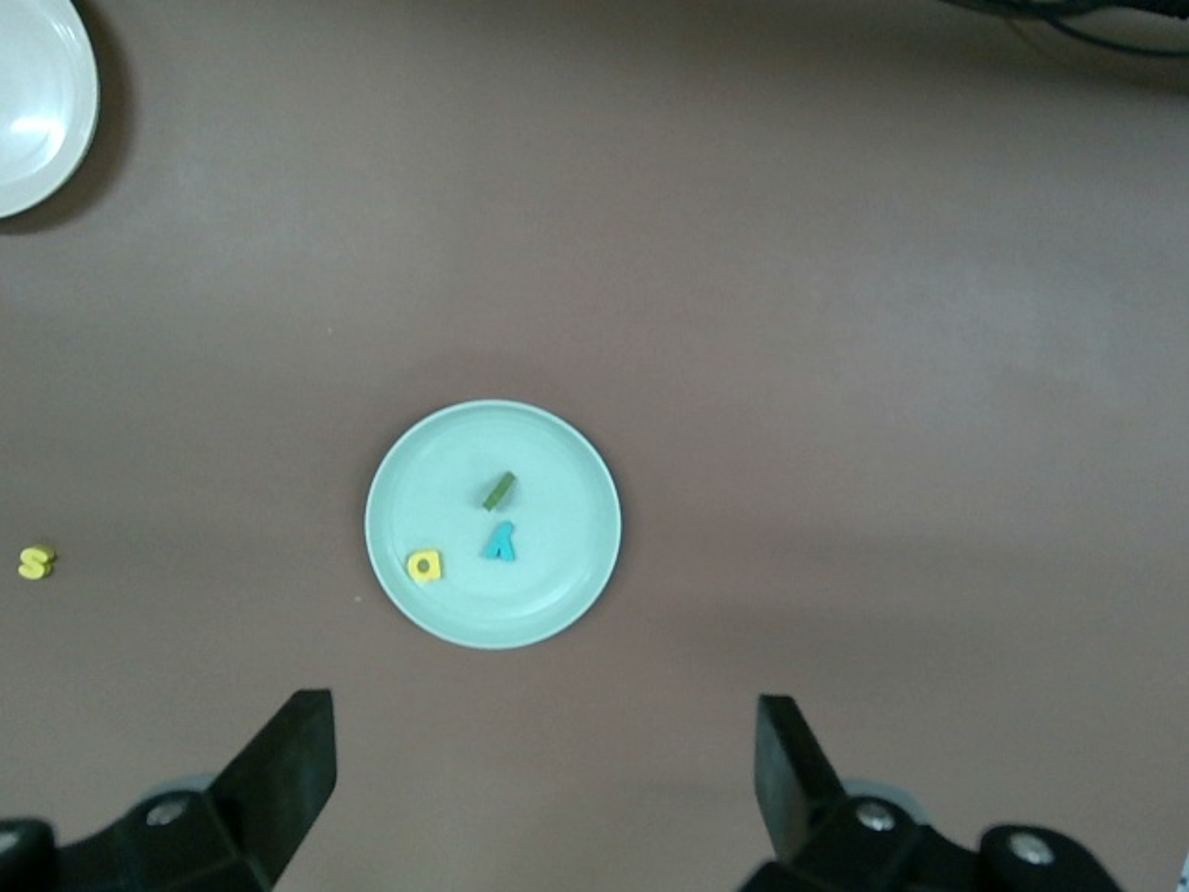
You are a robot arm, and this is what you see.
Operator: Teleop here, how wide is the round pale mint-green plate so I can set the jaws?
Robot: 19.8 centimetres
Operator: How much distance separates the camera from the round pale mint-green plate?
Robot: 57.0 centimetres
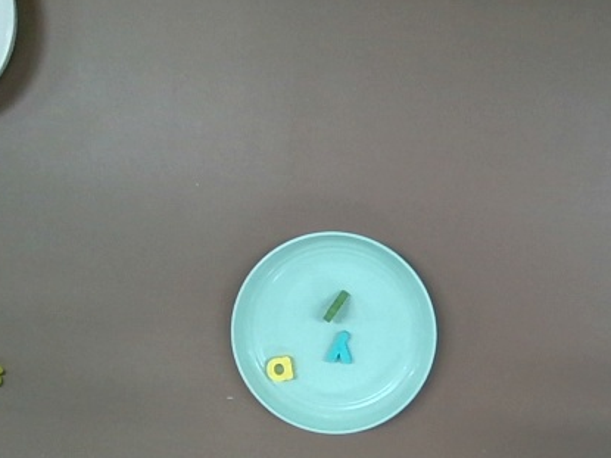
Operator: How much distance separates the camera from the round pale mint-green plate?
Robot: 56.4 centimetres
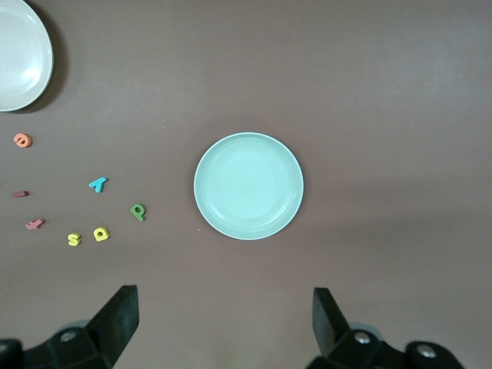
Operator: How much distance separates the camera from the round pale mint-green plate?
Robot: 55.5 centimetres
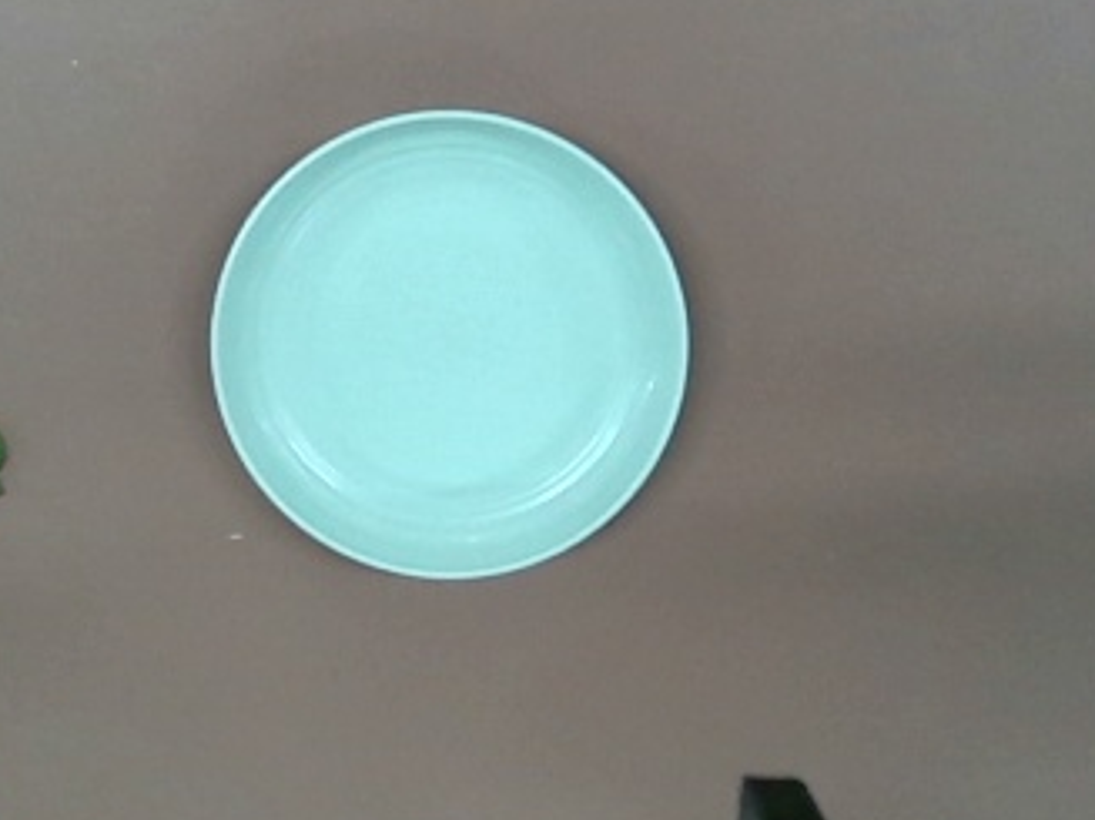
Operator: How much distance separates the camera from the round pale mint-green plate?
Robot: 55.8 centimetres
